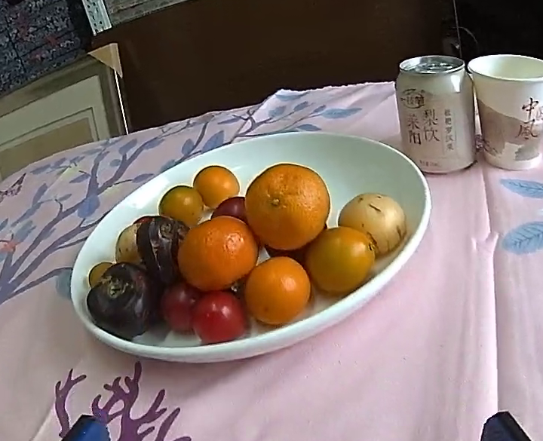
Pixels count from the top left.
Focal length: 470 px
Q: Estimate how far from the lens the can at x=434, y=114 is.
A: 33.9 cm.
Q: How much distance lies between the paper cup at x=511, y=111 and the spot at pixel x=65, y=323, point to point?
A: 37.4 cm.
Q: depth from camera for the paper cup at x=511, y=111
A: 31.6 cm.
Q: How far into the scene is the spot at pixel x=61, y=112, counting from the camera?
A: 121.1 cm.
